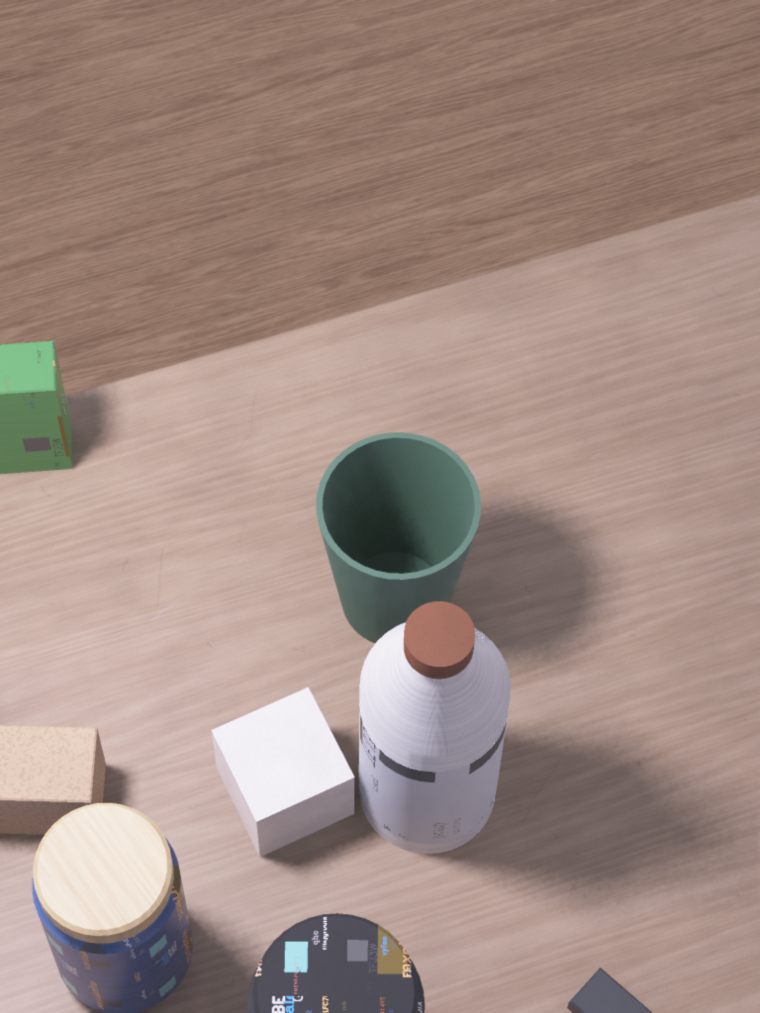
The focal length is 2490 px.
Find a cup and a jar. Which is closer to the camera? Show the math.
Cup: pixel (396, 526), depth ≈ 123.9 cm
Jar: pixel (113, 907), depth ≈ 105.2 cm
Compare the depths: 105.2 < 123.9
Closer: jar
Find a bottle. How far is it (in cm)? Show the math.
Location: (431, 730)
Edge pixels: (359, 727), (505, 727)
Apparent size = 505 − 359 = 146 px
Physical size ≈ 6.5 cm
Distance from the camera = focal length × physical size / apparent size = 2490 × 6.5 / 146 = 110.9 cm
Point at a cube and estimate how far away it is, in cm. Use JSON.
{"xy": [284, 772], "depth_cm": 115.5}
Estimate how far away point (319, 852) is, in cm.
119.0
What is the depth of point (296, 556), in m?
1.261
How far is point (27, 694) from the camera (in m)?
1.225
